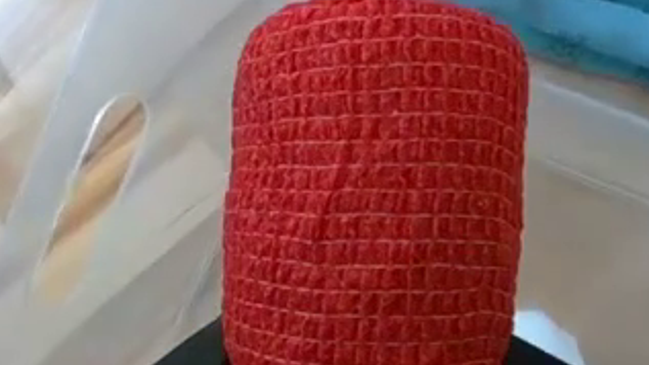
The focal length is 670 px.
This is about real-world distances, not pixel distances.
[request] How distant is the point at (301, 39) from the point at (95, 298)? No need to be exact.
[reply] About 171 mm
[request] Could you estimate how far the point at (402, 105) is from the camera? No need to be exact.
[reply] About 79 mm
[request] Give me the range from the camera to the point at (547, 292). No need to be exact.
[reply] About 183 mm
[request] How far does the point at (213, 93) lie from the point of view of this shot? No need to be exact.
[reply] About 218 mm
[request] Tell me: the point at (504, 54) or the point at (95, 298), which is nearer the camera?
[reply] The point at (504, 54)
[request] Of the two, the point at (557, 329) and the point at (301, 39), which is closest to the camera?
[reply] The point at (301, 39)
